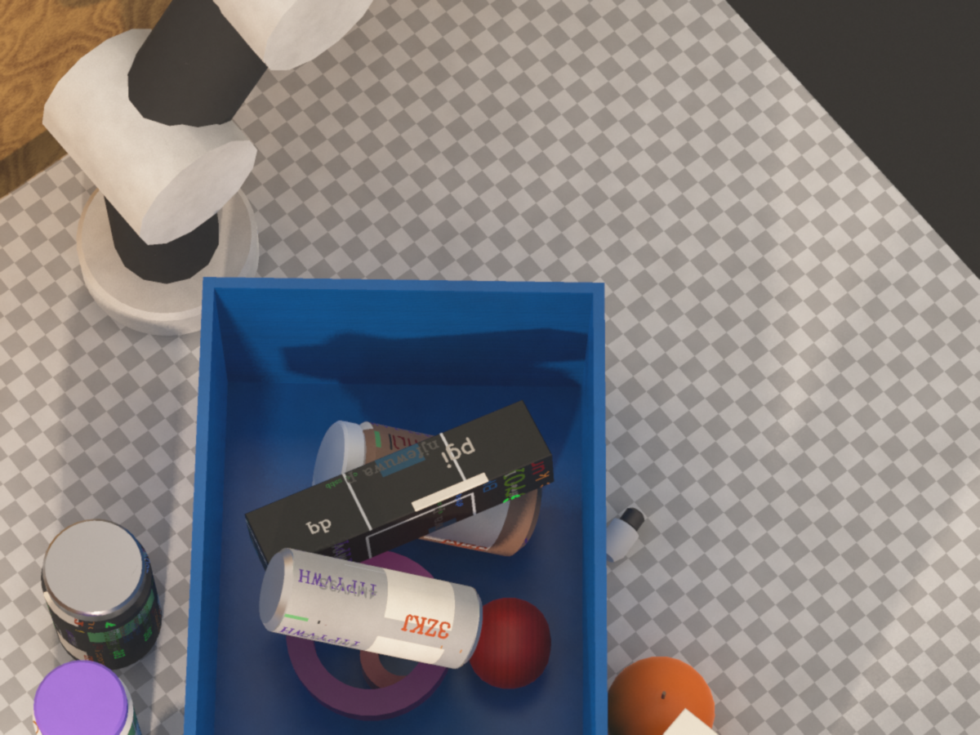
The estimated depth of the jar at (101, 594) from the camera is 2.12 meters.
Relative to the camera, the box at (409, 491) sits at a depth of 2.12 meters.
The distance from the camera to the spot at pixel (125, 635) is 2.16 meters.
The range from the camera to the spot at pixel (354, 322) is 2.19 meters.
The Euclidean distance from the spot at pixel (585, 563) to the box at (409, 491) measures 0.15 meters.
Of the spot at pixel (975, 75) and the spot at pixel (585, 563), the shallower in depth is the spot at pixel (585, 563).
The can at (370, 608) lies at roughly 2.07 meters from the camera.
